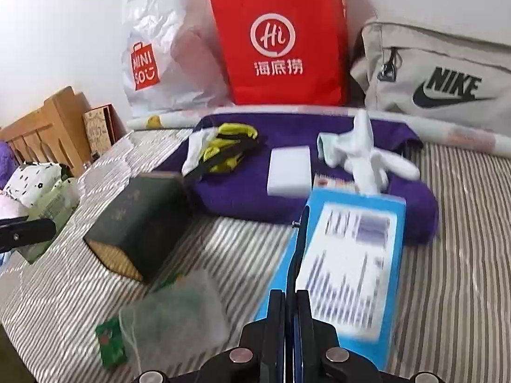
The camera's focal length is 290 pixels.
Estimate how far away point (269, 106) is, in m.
0.469
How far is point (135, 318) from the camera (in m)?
0.246
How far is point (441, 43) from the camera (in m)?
0.347
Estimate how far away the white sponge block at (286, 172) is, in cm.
33.7
